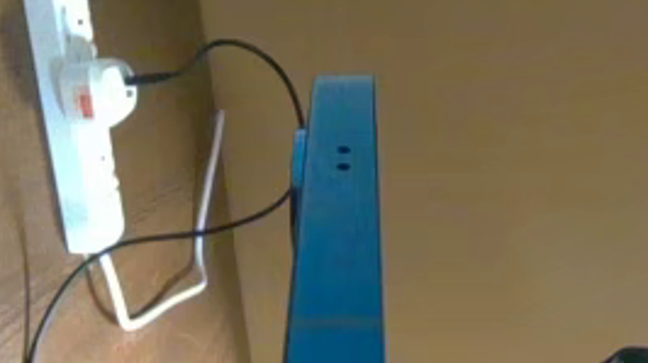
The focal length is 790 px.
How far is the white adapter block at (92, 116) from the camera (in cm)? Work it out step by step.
Real span ≈ 6.8 cm
Endpoints: (44, 125), (132, 109)
Span in pixels = sqrt((132 - 44)^2 + (125 - 109)^2) = 89 px
Depth = focal length * real span / span in pixels = 790 * 6.8 / 89 = 60.4 cm
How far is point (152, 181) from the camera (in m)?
0.793
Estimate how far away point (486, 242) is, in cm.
97.3
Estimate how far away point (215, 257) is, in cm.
96.6
